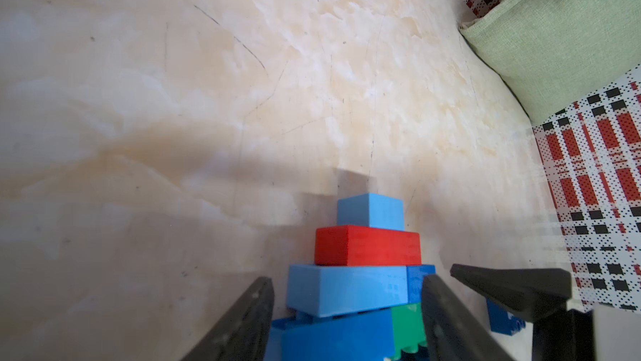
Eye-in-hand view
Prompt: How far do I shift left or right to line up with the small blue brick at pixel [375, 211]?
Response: right by 1.8 cm

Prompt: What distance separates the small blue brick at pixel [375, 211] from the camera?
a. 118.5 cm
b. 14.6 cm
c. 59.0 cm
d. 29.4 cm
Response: b.

